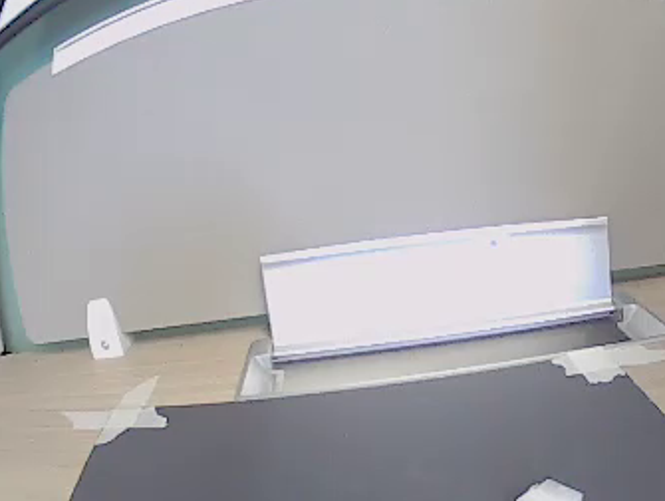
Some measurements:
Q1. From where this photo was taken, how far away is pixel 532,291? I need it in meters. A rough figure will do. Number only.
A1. 0.47

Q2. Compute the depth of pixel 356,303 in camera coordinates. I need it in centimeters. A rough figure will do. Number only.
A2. 48

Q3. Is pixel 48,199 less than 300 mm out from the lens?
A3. nope

